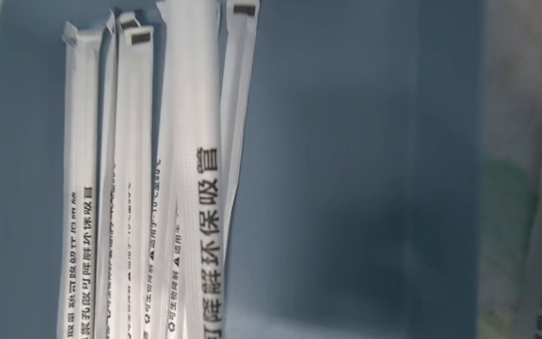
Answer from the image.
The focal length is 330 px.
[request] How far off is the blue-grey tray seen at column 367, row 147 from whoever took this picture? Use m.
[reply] Maybe 0.148m.
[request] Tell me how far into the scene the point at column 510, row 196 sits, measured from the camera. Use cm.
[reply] Roughly 14.2cm.
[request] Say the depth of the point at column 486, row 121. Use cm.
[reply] I'd say 14.5cm.
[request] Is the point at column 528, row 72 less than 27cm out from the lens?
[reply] yes
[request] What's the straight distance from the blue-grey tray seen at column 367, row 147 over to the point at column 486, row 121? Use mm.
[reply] Best guess: 41mm.
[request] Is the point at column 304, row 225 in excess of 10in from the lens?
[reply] no
